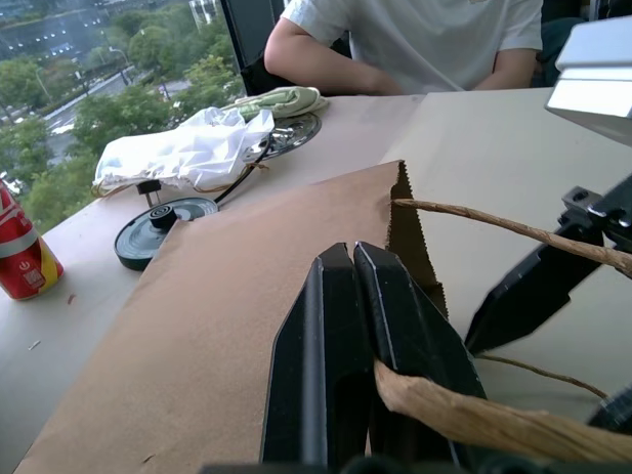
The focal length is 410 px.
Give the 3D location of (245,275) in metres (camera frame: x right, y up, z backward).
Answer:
(-0.031, -0.018, -0.181)

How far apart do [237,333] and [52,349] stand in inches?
10.96

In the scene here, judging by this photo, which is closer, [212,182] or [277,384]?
[277,384]

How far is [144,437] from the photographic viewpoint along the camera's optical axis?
13.3 centimetres

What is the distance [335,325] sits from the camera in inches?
2.49

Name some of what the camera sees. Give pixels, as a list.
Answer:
- cord handle (506, 225)

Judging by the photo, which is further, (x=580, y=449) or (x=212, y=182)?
(x=212, y=182)

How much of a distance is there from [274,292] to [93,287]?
326mm

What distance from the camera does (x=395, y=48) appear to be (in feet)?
2.594

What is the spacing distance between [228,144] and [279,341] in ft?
1.681

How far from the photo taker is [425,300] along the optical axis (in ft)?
0.228

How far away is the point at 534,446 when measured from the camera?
56mm

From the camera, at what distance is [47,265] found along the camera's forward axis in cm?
43.2

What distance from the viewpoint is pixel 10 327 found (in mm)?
387

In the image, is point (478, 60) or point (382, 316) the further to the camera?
point (478, 60)

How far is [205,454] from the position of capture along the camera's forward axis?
0.120 metres

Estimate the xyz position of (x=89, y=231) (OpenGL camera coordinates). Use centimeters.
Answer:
(-29.0, 0.6, -51.8)

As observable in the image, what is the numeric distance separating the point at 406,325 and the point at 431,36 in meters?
0.850
